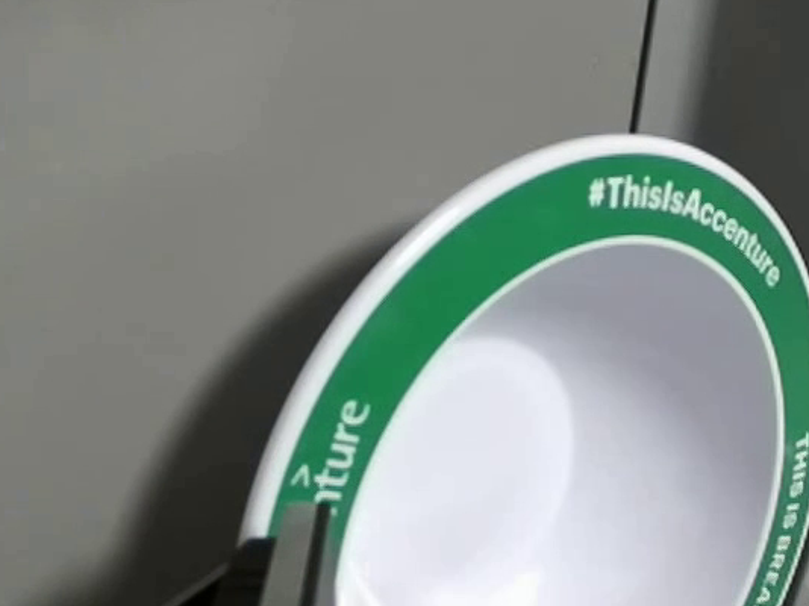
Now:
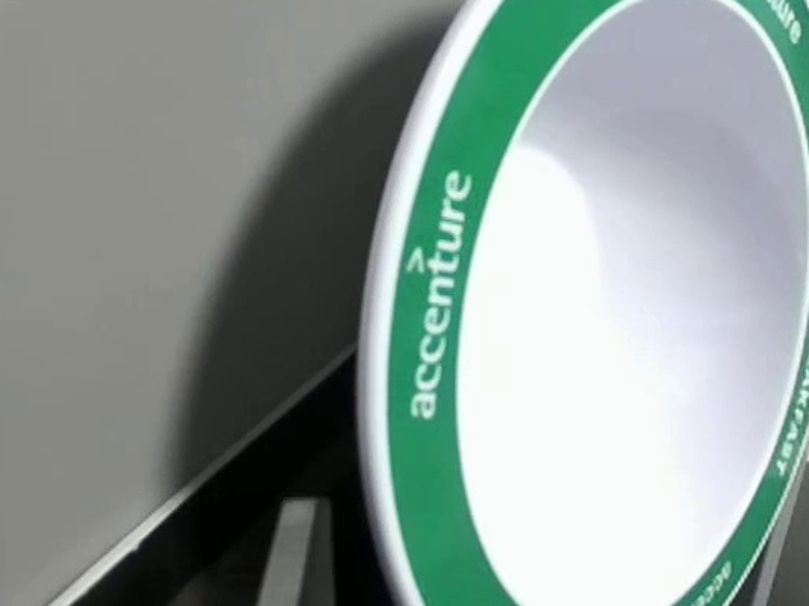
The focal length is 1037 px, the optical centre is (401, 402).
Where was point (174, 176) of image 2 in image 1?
[132, 382]
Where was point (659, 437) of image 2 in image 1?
[626, 596]
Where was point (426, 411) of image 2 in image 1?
hidden
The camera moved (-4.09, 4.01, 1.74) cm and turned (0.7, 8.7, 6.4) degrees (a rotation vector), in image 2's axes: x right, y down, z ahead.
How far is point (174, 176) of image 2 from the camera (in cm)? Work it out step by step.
Match in image 1: (132, 382)
Lens distortion: small
Corrected for the turn = (132, 382) rotated by (-0.7, -8.7, -6.4) degrees = (-44, 435)
Parallax in y = 435 - 176 = 259 px
Pixels from centre = 435 - 402 = 33 px
Depth = (focal length * move down - pixels from centre * move ahead) / parallax = (1037 * 4.01 - 33 * 1.74) / 259 = (4158.37 - 57.42) / 259 = 4100.95 / 259 = 15.8 cm
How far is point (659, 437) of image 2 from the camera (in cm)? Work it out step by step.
Match in image 1: (626, 596)
Lens distortion: small
Corrected for the turn = (626, 596) rotated by (-0.7, -8.7, -6.4) degrees = (486, 588)
Parallax in x = 486 - 659 = -173 px
Pixels from centre = 486 - 401 = 85 px
Depth = (focal length * move right - pixels from centre * move ahead) / parallax = (1037 * (-4.09) - 85 * 1.74) / (-173) = (-4241.33 - 147.9) / (-173) = -4389.23 / (-173) = 25.4 cm
